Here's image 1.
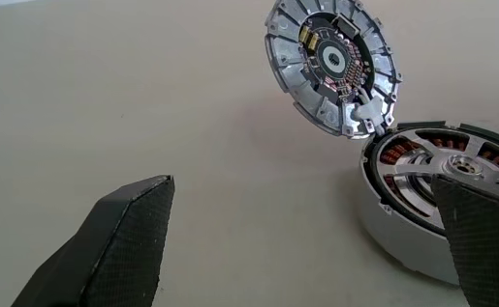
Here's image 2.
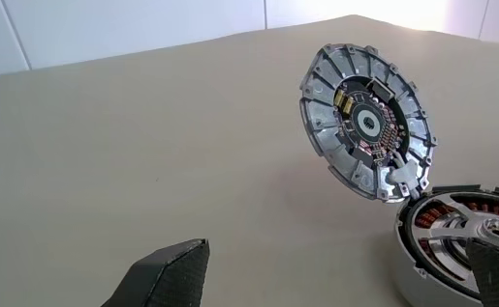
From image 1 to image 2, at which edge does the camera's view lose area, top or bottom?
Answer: bottom
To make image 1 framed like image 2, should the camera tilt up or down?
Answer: up
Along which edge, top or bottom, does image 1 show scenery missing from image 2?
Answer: bottom
